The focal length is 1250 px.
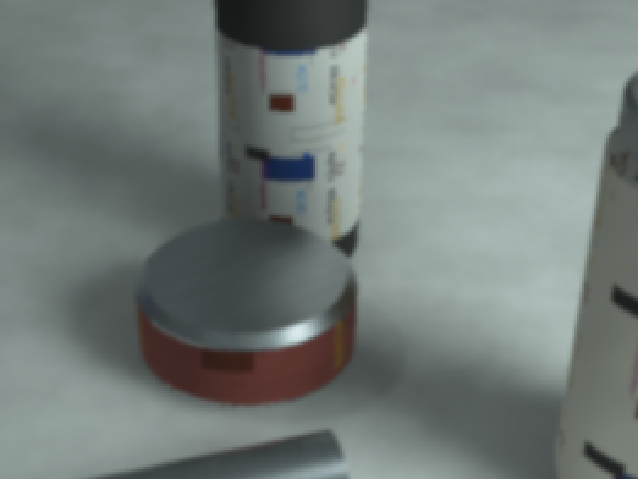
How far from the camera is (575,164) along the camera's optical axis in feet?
2.032

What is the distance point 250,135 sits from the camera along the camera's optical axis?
0.503 m

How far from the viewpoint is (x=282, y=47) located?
477 mm

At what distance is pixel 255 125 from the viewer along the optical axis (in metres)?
0.499

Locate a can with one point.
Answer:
[248,314]

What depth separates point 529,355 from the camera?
1.619ft

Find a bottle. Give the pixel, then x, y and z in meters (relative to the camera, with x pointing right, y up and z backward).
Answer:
(292,47), at (-0.010, 0.073, -0.477)

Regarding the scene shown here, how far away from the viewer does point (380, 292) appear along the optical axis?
0.527m
